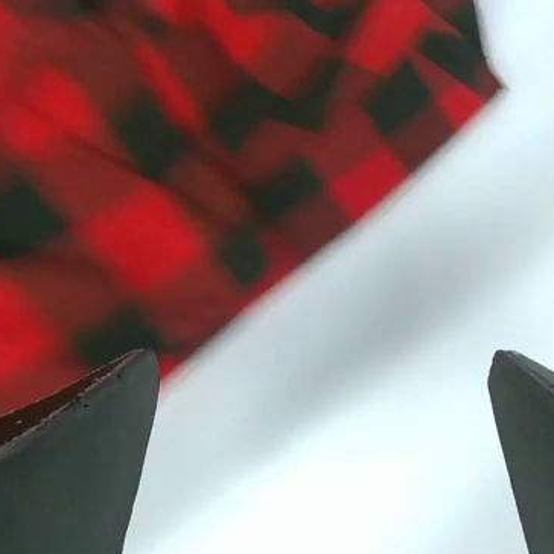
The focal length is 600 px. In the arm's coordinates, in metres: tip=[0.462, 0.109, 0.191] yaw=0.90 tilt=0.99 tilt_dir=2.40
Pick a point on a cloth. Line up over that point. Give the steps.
Cloth: pixel (102, 128)
Spot straight below the gripper: (289, 346)
Offset right in the image ≈ -0.094 m
Offset up in the image ≈ 0.108 m
Image right, in the arm's axes = (cos(yaw), sin(yaw)) = (cos(0.90), sin(0.90)) = (0.622, 0.783)
Image up, in the arm's axes = (-sin(yaw), cos(yaw)) = (-0.783, 0.622)
Move = offset right × image right + offset up × image up = -0.094 × (0.622, 0.783) + 0.108 × (-0.783, 0.622) = (-0.143, -0.006) m
Target = tip + move = (0.462, 0.109) + (-0.143, -0.006) = (0.319, 0.103) m
Length of the move = √((-0.143)² + (-0.006)²) = 0.143 m
Already lined up (within 0.02 m)? 0.143 ≥ 0.02, so no
